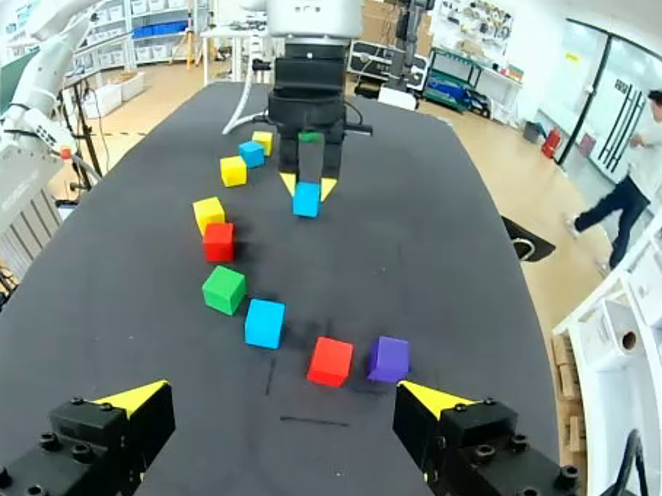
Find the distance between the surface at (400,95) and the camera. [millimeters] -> About 2151 mm.
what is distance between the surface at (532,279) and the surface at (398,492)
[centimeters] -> About 178.7 cm.
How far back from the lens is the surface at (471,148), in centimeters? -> About 260.7 cm.
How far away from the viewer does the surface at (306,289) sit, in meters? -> About 0.312 m.
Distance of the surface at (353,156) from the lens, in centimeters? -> About 51.9 cm.
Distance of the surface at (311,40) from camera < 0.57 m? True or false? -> True.
